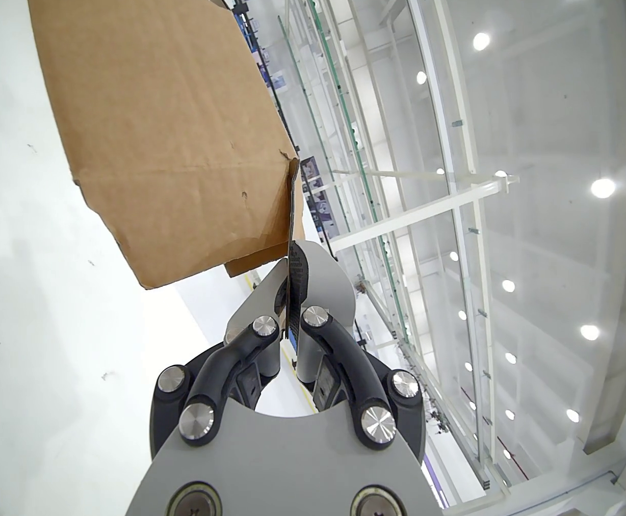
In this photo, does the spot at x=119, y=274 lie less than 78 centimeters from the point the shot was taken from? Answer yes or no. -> Yes
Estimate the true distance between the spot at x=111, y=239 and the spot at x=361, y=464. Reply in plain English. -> Measured in 3D, the distance from the spot at x=111, y=239 to the spot at x=361, y=464 is 482 millimeters.
